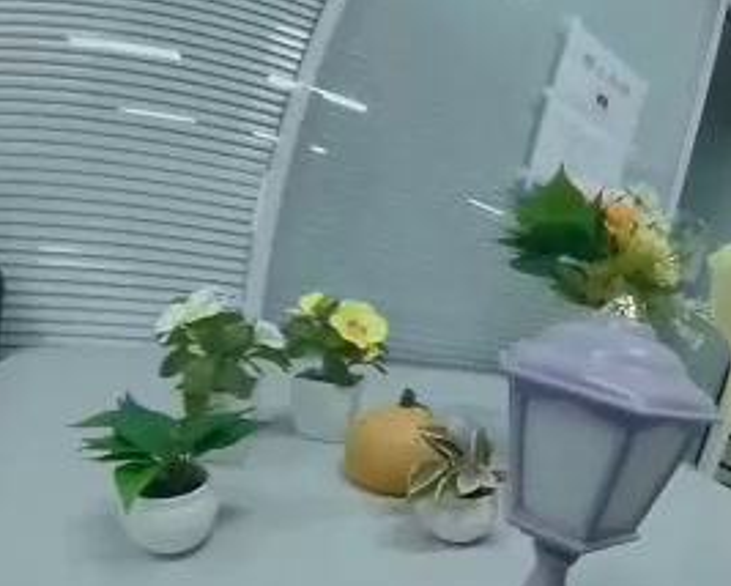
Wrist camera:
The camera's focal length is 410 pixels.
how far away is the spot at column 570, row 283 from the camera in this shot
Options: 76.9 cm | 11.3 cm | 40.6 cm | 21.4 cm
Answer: 40.6 cm
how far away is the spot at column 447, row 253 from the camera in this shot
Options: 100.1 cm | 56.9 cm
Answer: 100.1 cm
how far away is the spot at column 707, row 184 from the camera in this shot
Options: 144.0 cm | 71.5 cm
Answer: 144.0 cm
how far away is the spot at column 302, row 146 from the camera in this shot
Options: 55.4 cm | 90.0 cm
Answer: 90.0 cm
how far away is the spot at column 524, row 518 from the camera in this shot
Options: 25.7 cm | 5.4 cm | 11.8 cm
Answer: 11.8 cm
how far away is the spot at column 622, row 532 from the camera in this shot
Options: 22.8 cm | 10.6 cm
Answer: 10.6 cm
